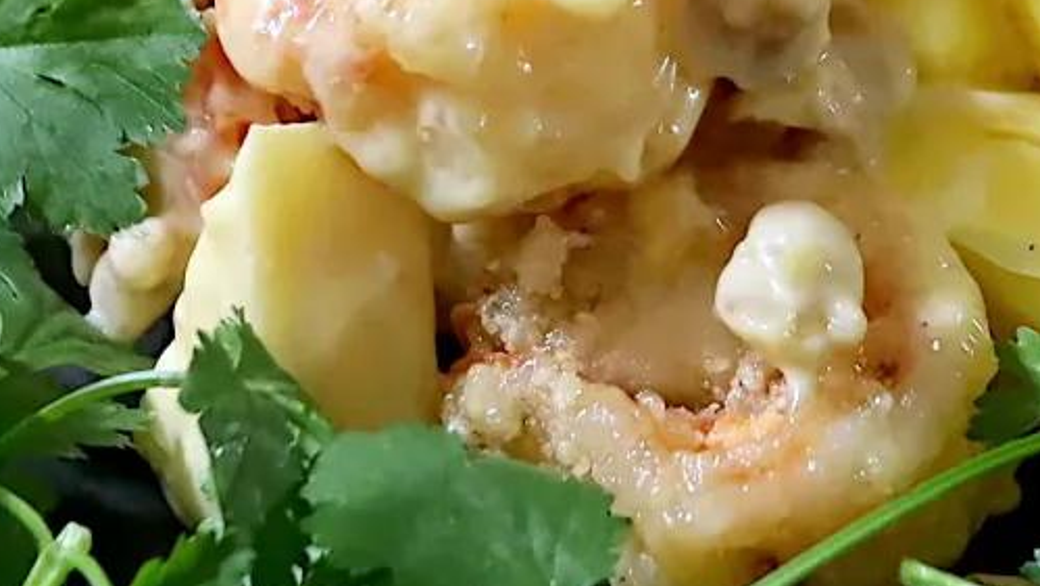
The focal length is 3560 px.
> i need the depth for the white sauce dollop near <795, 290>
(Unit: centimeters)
31 centimeters
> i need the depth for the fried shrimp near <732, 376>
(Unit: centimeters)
32 centimeters
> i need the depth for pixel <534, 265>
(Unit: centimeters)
33 centimeters
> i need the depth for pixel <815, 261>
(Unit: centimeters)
31 centimeters
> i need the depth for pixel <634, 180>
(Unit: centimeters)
32 centimeters
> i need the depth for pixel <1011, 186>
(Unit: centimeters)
33 centimeters
